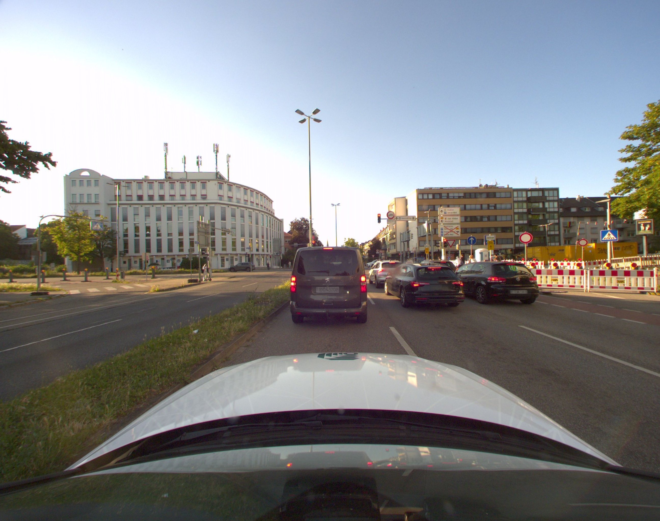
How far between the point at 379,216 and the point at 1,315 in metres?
21.9

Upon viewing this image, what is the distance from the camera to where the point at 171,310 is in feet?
27.1

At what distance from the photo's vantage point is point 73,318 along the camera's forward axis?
7870 mm

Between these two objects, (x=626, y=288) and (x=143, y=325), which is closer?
(x=143, y=325)

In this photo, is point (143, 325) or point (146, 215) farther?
point (146, 215)

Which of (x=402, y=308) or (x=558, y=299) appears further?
(x=558, y=299)

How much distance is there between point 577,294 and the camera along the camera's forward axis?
10309 millimetres

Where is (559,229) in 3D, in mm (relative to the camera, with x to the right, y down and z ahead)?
(55094, -7215, 60463)

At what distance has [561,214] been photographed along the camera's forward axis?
60.5m

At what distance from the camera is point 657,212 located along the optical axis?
52.5ft

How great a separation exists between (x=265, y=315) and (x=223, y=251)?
189 ft

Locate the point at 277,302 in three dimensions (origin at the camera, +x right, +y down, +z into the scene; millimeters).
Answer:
(-1848, 1384, 8056)

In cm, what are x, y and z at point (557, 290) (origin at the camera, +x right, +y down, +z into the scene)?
(923, 127, 1022)

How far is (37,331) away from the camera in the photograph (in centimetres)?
625

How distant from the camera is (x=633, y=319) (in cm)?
609

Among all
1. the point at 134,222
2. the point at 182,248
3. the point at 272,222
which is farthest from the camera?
the point at 272,222

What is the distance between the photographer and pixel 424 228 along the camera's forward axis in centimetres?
3935

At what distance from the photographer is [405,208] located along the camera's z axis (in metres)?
66.8

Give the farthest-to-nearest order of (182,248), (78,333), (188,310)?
(182,248), (188,310), (78,333)

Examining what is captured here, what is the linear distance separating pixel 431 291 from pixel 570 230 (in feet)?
254

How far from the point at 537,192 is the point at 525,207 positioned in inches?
178

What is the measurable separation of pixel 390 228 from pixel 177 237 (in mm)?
55430

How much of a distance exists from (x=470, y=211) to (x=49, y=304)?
68089 millimetres
